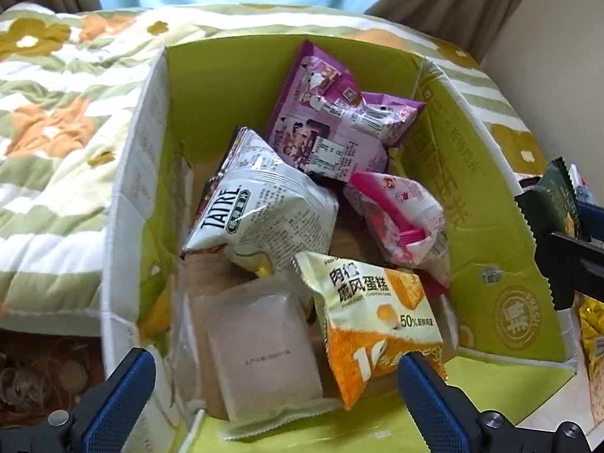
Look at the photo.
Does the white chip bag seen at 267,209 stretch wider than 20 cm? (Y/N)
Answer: N
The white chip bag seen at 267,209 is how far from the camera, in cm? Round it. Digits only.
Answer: 20
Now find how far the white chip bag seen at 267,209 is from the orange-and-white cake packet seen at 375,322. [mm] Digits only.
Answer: 96
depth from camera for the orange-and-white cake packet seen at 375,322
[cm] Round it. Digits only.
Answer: 18
